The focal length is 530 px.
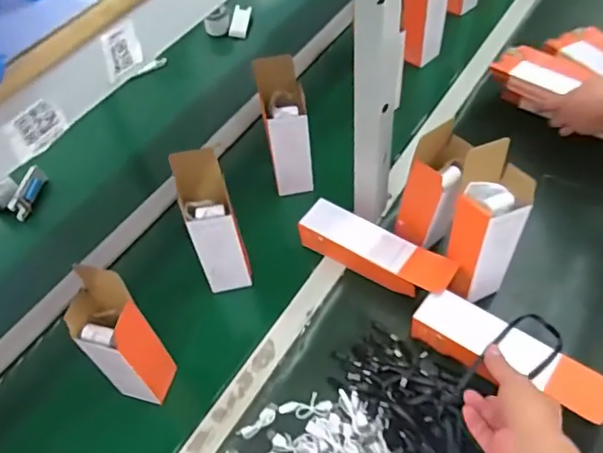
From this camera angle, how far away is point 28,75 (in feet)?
1.000

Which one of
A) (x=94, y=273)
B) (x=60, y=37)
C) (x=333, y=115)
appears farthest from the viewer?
(x=333, y=115)

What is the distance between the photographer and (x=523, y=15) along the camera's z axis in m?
1.152

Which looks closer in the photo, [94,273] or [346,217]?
[94,273]

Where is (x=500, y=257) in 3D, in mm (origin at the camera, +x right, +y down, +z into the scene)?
(271, 42, 721)

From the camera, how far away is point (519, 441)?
0.490 metres

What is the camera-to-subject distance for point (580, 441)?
643 millimetres

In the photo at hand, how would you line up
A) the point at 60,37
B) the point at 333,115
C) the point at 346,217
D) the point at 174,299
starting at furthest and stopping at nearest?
the point at 333,115 > the point at 174,299 > the point at 346,217 > the point at 60,37

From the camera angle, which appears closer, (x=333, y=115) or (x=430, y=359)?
(x=430, y=359)

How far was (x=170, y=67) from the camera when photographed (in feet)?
4.061

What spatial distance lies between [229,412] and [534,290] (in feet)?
1.582

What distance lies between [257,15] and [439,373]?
0.942 m

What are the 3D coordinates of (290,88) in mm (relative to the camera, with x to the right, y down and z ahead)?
(-16, -212, 815)

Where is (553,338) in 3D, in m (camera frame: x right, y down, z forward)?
(0.323, 0.143, 0.677)

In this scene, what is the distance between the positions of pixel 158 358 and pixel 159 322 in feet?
0.750

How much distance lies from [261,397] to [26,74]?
1.723 ft

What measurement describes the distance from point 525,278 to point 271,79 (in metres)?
0.493

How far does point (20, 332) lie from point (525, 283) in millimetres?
778

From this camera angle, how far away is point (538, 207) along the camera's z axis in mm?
874

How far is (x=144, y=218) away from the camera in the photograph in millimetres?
918

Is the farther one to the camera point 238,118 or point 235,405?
point 238,118

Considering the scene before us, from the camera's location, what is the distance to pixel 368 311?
78.4cm

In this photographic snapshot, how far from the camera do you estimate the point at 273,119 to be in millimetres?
815
